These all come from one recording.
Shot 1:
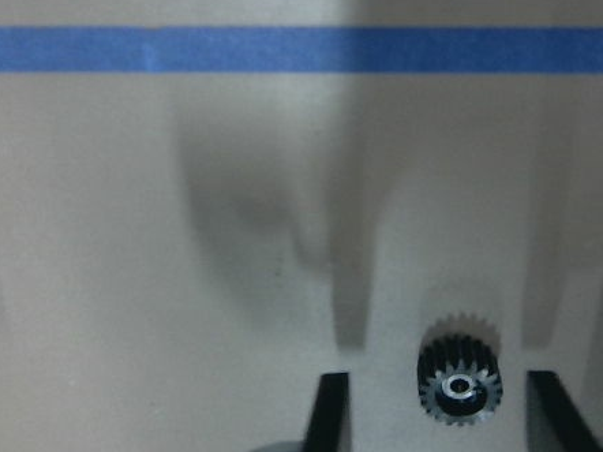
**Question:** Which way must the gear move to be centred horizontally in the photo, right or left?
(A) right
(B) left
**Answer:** B

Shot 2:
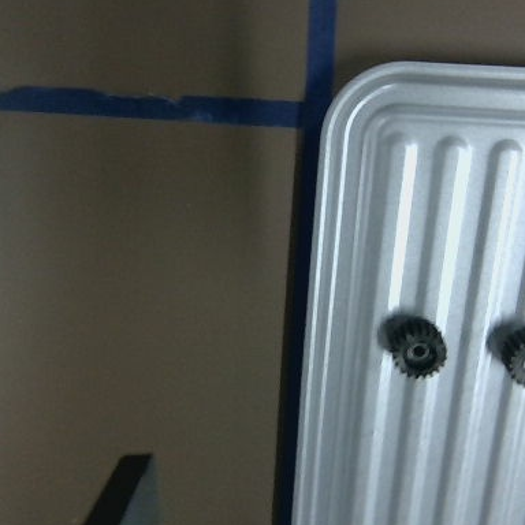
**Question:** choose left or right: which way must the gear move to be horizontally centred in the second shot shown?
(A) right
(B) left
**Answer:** B

